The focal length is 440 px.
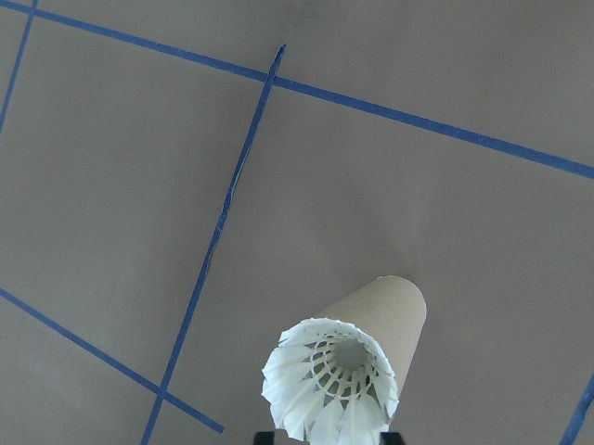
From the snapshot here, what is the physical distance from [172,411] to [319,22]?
477mm

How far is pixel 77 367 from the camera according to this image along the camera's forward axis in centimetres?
58.1

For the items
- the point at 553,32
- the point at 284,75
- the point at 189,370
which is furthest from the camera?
the point at 189,370

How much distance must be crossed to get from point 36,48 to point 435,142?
0.559 meters

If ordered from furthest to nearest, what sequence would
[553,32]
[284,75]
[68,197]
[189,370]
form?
[68,197]
[189,370]
[284,75]
[553,32]

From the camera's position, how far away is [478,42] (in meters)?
0.409

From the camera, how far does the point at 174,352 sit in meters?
0.528

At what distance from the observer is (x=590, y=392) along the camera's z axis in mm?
376

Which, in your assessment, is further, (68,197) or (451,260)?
(68,197)

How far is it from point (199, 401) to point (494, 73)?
0.471 m

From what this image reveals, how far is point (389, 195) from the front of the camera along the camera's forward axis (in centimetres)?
43.8

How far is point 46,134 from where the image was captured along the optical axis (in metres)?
0.602

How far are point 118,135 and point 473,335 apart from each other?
474 millimetres

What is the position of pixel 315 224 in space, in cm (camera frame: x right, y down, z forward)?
(2.0, -0.6, 46.5)

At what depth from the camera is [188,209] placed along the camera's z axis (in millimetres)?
521

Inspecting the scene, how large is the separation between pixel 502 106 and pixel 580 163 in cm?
8.4

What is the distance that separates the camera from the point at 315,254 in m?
0.465

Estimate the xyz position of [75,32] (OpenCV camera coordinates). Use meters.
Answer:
(-0.296, -0.265, 0.585)

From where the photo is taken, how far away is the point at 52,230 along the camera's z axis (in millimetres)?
598

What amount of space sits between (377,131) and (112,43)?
14.50 inches

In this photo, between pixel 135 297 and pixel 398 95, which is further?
pixel 135 297

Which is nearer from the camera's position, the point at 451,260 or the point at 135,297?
the point at 451,260

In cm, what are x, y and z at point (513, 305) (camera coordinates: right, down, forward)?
(19.8, 6.8, 39.8)
